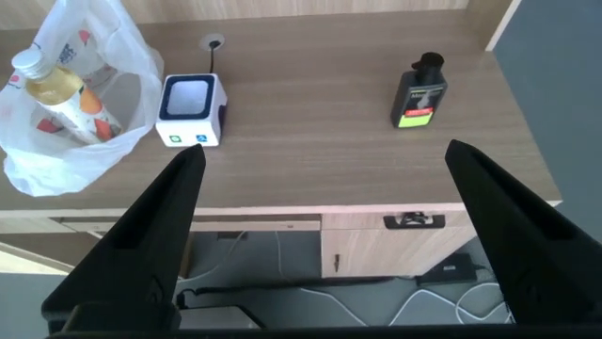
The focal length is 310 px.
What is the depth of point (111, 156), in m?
0.46
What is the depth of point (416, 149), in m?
0.50
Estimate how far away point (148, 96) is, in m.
0.52
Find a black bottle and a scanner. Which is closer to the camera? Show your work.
Black bottle: pixel (418, 94), depth ≈ 45.0 cm
Scanner: pixel (191, 111), depth ≈ 49.6 cm
Compare the depths: 45.0 < 49.6
Closer to the camera: black bottle
